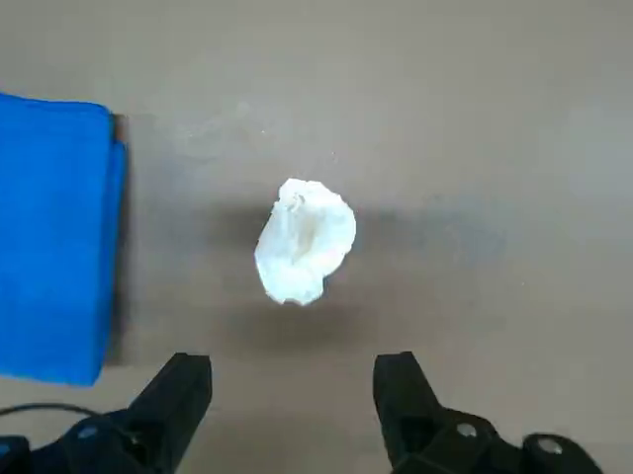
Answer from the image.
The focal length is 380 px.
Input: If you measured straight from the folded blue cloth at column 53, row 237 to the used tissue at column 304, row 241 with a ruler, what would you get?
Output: 158 mm
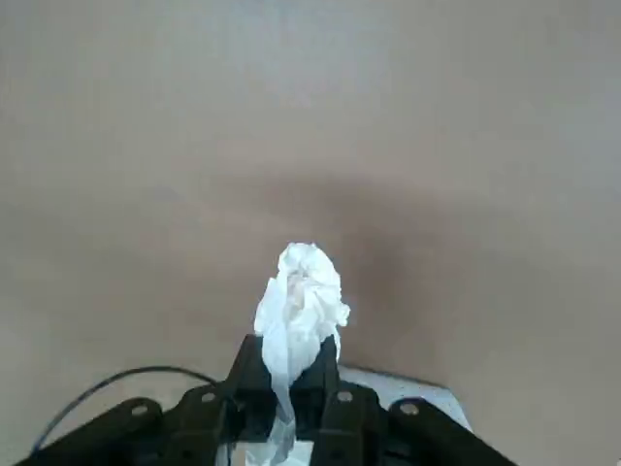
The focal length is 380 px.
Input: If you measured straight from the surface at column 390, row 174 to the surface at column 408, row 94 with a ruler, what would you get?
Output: 66 mm
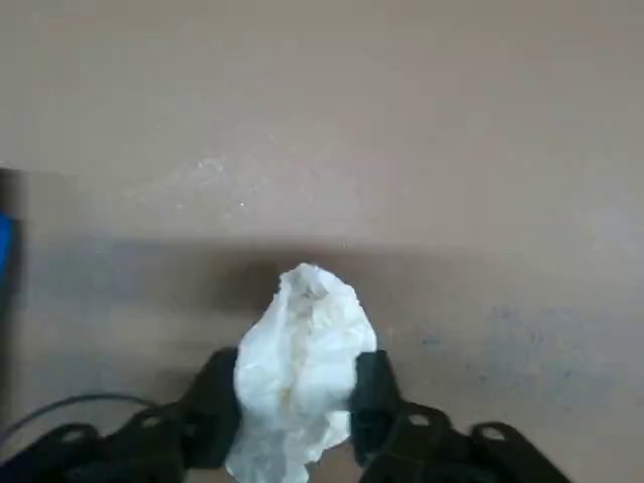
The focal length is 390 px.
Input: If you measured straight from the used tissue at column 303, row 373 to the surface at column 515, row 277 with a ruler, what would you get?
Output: 121 mm
